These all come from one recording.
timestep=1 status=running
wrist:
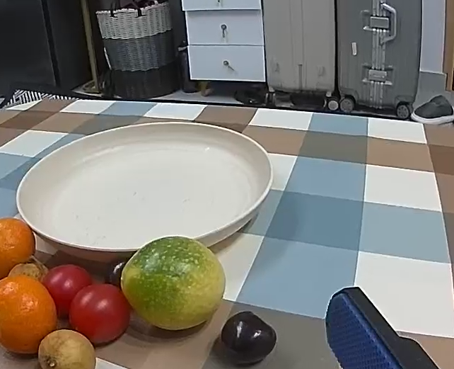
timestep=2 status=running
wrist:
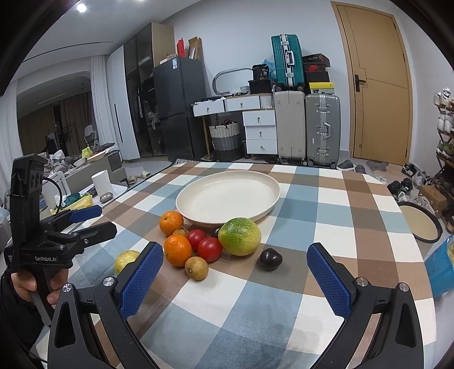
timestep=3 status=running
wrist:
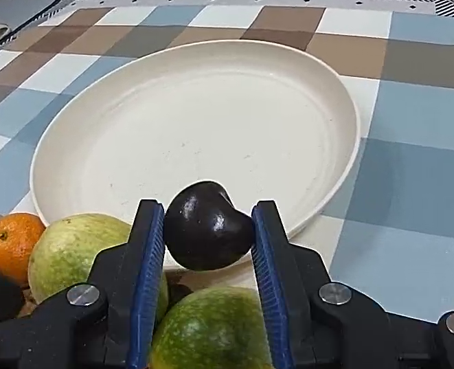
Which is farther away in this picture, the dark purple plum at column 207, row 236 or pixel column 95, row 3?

pixel column 95, row 3

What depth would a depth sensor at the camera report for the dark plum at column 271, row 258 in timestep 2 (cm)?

18.5

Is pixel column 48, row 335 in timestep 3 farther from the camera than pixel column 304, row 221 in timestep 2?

no

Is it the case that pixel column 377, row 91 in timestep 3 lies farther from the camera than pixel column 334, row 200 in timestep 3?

yes

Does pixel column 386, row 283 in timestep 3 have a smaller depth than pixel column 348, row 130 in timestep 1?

yes

